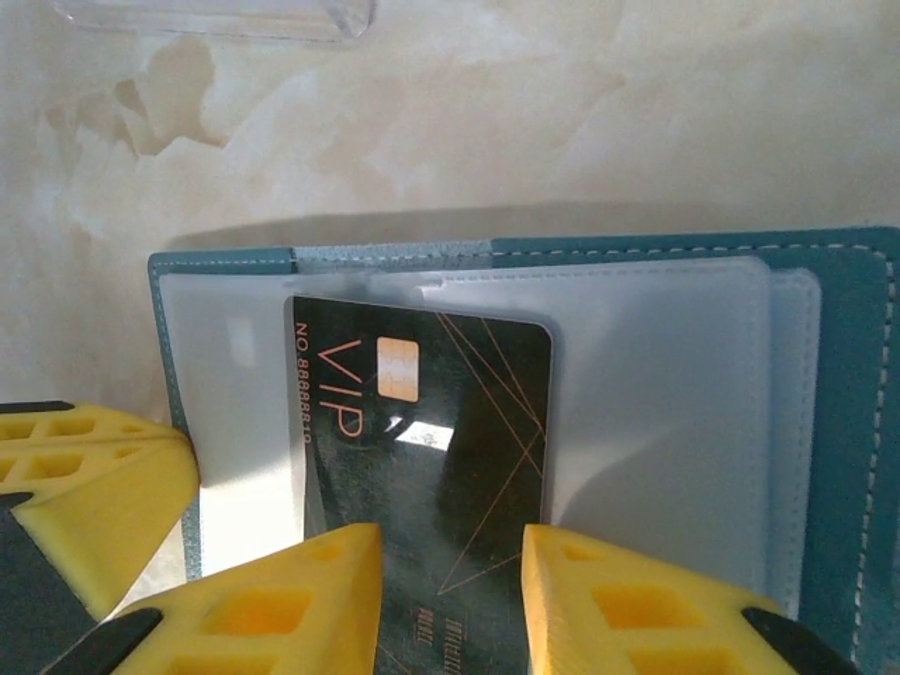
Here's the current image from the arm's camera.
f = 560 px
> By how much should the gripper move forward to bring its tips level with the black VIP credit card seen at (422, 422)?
1.7 cm
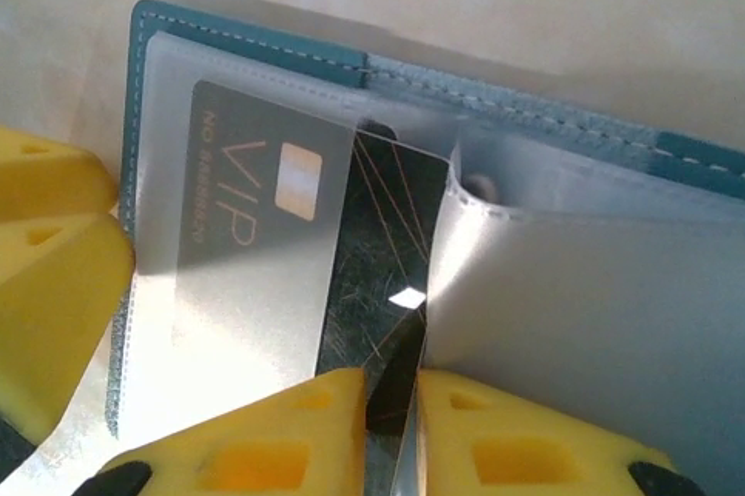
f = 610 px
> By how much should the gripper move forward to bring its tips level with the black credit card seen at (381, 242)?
0.8 cm
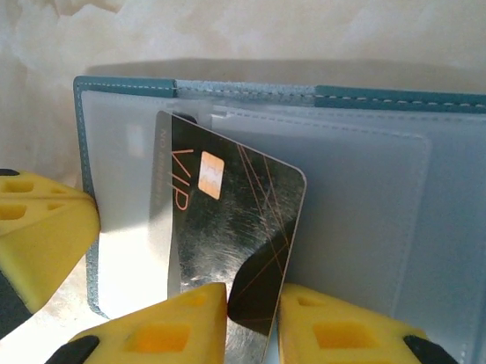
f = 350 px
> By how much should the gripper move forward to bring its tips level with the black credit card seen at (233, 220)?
1.2 cm
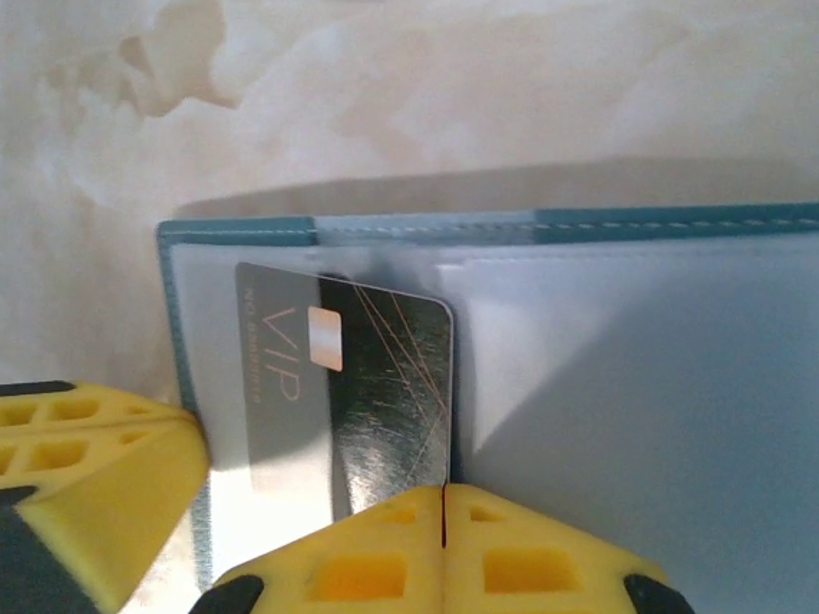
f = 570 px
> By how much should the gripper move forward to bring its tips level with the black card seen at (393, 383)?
1.1 cm
